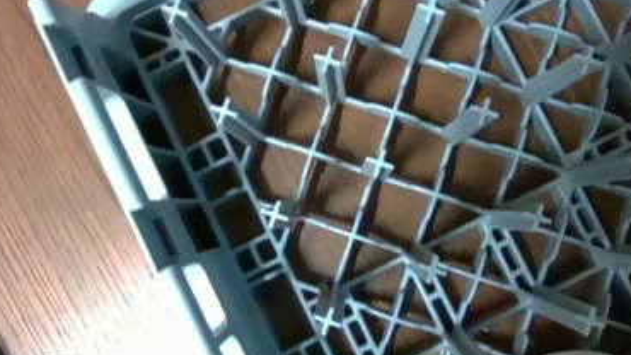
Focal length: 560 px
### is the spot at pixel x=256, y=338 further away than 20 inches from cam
no

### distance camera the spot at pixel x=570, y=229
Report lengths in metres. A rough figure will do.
I'd estimate 0.31 metres.

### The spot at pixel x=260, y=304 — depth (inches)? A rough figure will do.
About 13 inches.

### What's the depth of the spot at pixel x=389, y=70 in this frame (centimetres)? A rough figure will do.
Around 33 centimetres.

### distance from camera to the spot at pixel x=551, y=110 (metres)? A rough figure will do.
It's about 0.32 metres away.

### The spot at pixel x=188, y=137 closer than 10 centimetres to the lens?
no

